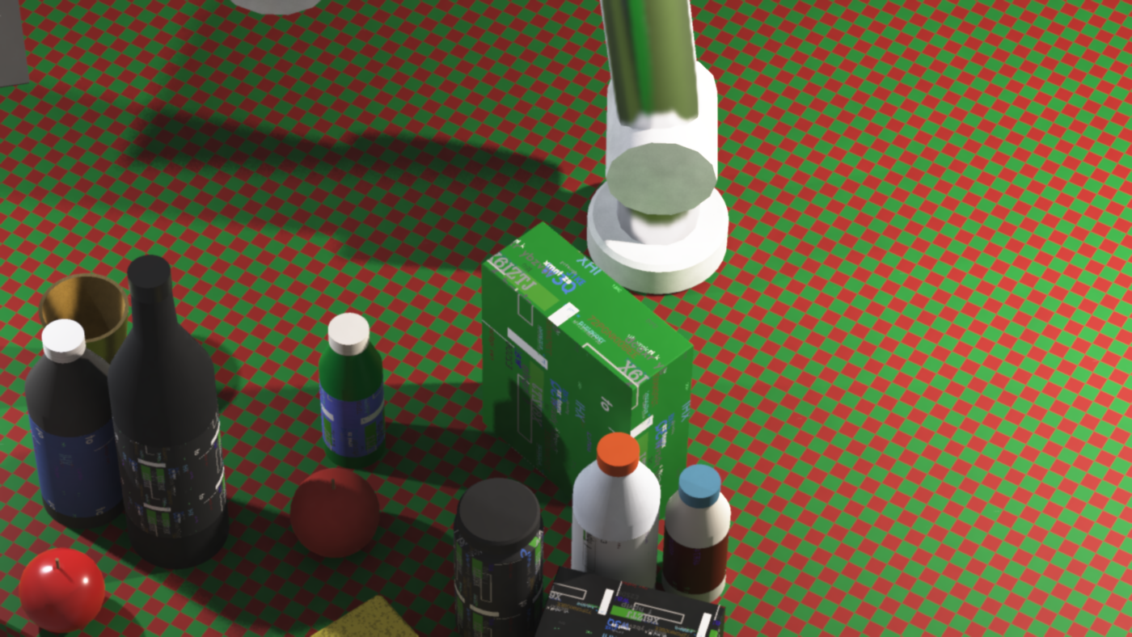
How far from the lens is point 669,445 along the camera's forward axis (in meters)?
2.759

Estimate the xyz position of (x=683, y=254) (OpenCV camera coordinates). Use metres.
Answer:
(0.092, -0.050, 2.944)

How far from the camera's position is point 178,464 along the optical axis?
2.693m

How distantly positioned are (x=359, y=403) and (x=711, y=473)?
0.911ft

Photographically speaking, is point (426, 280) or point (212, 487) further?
point (426, 280)

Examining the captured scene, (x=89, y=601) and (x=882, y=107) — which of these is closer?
(x=89, y=601)

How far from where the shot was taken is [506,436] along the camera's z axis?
2.862m

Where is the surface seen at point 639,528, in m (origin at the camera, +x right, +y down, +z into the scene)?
(0.052, 0.150, 2.684)

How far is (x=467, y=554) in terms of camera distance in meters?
2.657

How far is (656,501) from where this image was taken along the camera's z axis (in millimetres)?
2687

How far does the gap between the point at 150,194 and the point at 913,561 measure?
693mm

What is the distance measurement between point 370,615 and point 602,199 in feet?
1.442

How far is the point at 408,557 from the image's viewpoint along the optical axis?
280.1cm

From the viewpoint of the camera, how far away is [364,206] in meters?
3.018

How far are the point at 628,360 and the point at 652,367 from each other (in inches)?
0.72

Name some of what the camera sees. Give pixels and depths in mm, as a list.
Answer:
- jar [498, 560]: 2650 mm
- box [579, 364]: 2702 mm

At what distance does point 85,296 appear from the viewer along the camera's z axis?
2.874m

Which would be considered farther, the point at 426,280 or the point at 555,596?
the point at 426,280
